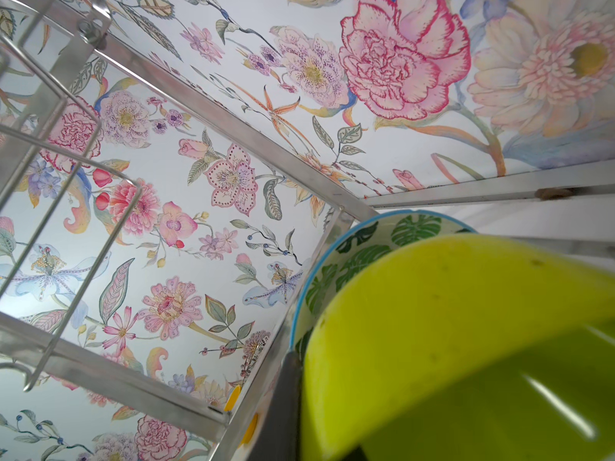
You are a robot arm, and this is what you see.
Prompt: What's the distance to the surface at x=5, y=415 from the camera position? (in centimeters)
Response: Estimated at 61.3 centimeters.

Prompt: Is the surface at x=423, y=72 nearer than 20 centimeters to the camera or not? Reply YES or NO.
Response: NO

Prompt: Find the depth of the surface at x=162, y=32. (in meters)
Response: I'd say 0.447 meters.

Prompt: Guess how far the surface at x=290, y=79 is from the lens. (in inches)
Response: Around 14.8 inches.

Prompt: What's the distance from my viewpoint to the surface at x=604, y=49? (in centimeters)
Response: Roughly 15.6 centimeters from the viewpoint.

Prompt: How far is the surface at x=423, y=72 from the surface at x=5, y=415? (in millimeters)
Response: Approximately 1058 millimeters.

